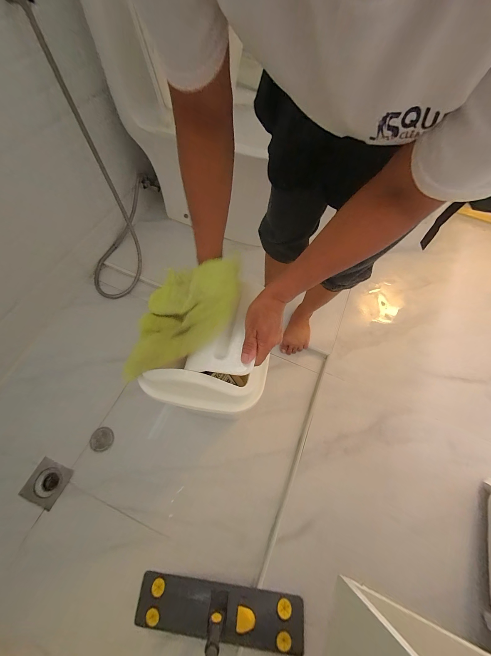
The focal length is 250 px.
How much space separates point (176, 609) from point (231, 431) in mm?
420

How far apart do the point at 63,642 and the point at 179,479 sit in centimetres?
36.7

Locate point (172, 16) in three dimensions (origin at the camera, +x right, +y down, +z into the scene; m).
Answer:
(-0.057, -0.244, 0.193)

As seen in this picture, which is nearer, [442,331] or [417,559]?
[417,559]

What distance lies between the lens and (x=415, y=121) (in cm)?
19.8

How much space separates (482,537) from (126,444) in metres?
0.995

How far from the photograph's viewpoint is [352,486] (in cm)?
72.3

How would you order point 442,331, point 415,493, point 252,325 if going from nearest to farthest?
point 252,325 → point 415,493 → point 442,331

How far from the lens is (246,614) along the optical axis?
1.856ft

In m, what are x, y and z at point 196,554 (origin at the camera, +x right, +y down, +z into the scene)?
(-0.131, 0.599, 0.656)

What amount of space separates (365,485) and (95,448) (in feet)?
2.647

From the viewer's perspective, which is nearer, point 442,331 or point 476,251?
point 442,331

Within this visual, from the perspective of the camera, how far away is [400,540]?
656 mm

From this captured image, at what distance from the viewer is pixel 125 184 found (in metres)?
0.916

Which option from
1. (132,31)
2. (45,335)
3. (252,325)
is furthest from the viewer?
(45,335)

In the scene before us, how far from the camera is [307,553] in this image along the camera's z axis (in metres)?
0.638

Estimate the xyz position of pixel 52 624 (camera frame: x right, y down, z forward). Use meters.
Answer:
(-0.434, 0.668, 0.556)

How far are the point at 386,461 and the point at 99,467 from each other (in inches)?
33.52

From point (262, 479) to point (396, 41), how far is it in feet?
2.862

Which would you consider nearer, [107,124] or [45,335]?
[107,124]

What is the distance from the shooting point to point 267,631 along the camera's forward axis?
0.548 m

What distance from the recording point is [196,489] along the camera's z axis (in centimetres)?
75.2

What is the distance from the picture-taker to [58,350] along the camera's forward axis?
0.940 meters
